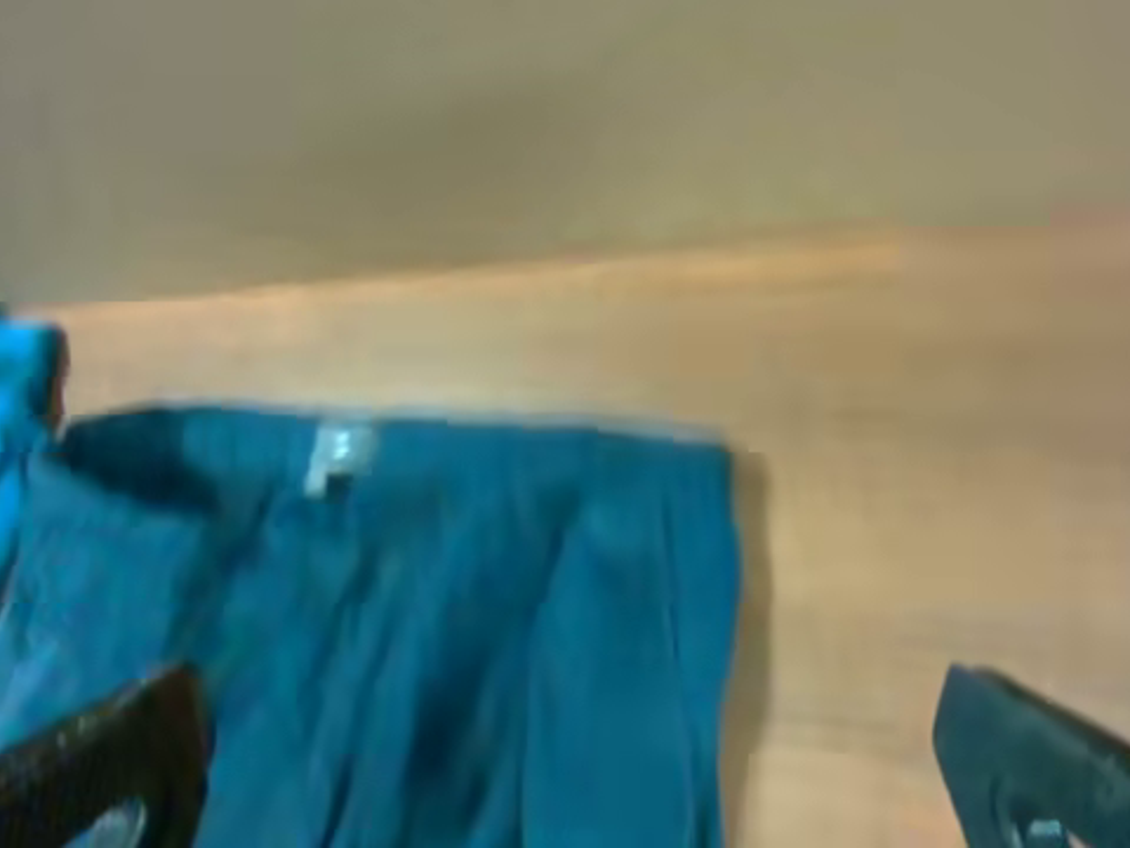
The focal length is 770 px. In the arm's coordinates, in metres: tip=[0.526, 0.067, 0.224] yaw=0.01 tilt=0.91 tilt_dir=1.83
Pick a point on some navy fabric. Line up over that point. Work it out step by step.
Navy fabric: pixel (448, 625)
Going straight down, the gripper lands at: (776, 759)
Error right in the picture: about -0.142 m
Error up in the picture: about 0.057 m
Picture right, in the arm's axes = (cos(yaw), sin(yaw)) = (cos(0.01), sin(0.01)) = (1.000, 0.010)
Picture up, in the arm's axes = (-sin(yaw), cos(yaw)) = (-0.010, 1.000)
Move = error right * picture right + error up * picture up = -0.142 * (1.000, 0.010) + 0.057 * (-0.010, 1.000) = (-0.143, 0.056) m
Goal = tip + move = (0.526, 0.067) + (-0.143, 0.056) = (0.383, 0.123) m
Length of the move = sqrt((-0.143)^2 + 0.056^2) = 0.154 m
Lined up to begin with (within 0.02 m)? 0.154 >= 0.02, so no
